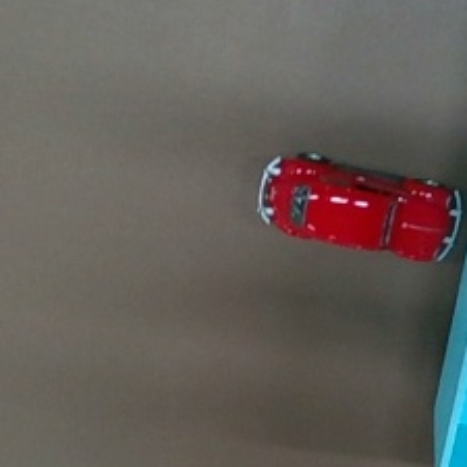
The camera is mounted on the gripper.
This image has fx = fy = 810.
Input: Robot gripper fingers open to 20 mm: is the toy too wide to fit between them? Return JSON.
Output: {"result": true}
Input: Camera stays still; the toy moves. Right or left to be horizontally centred? Return JSON.
Output: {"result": "left"}
